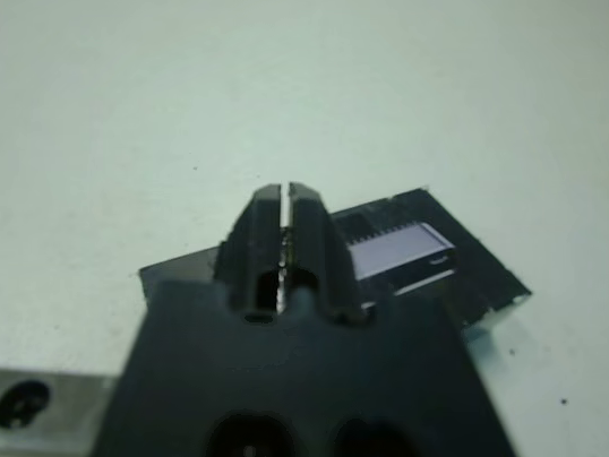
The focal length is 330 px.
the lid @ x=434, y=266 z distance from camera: 9.8 cm
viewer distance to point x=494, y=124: 18.2 cm
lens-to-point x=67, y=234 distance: 10.6 cm
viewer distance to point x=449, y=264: 10.0 cm
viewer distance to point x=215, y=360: 4.6 cm
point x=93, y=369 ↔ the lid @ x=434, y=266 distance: 9.8 cm
